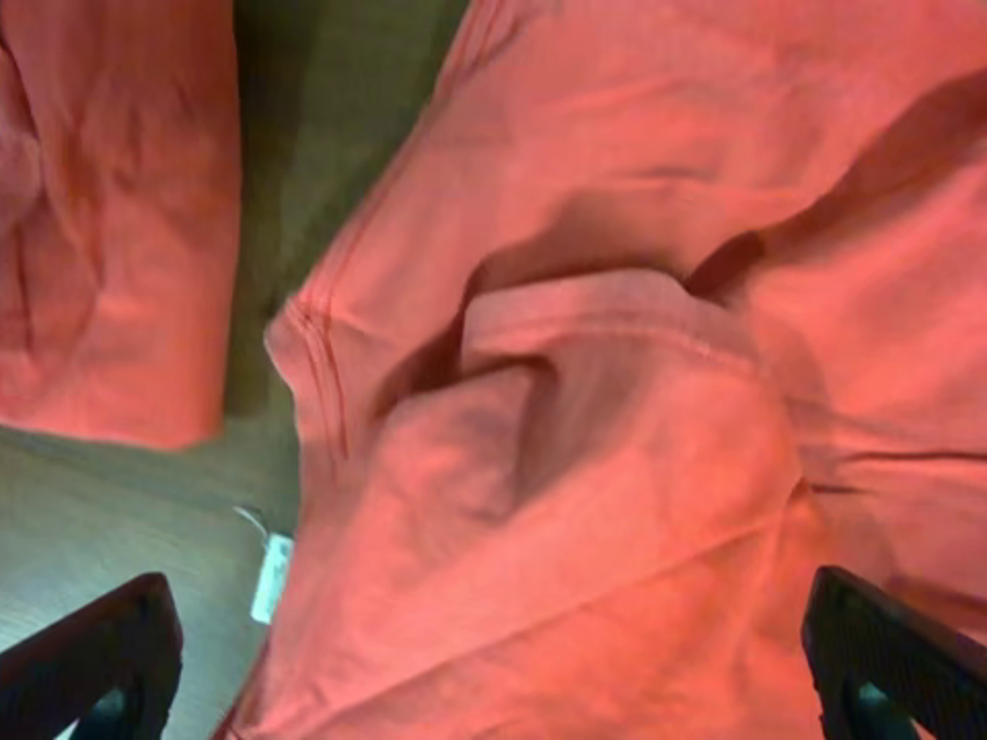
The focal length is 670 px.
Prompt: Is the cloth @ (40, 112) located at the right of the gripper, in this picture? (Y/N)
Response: N

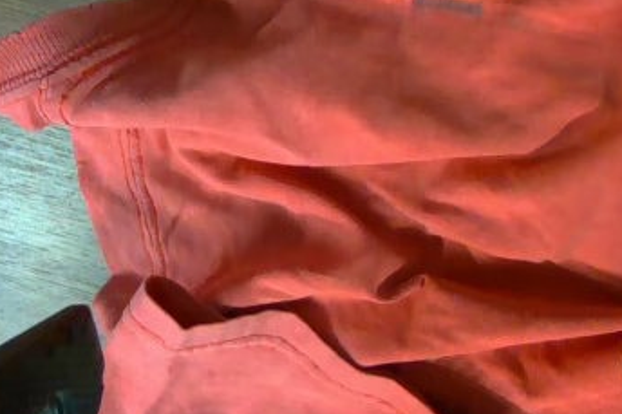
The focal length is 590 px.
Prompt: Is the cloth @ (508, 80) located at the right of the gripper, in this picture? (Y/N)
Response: Y

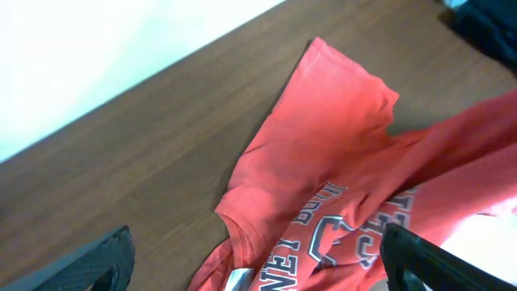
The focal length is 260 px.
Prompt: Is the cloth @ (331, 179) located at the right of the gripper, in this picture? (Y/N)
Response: Y

